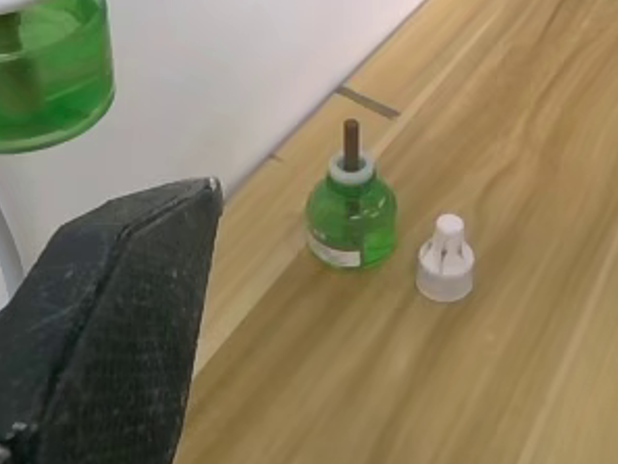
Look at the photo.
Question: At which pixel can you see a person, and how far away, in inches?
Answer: I don't see the person anywhere in the frame.

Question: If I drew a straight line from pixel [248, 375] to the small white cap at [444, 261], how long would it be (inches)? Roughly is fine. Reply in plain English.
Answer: Measured point to point, pixel [248, 375] and the small white cap at [444, 261] are 4 inches apart.

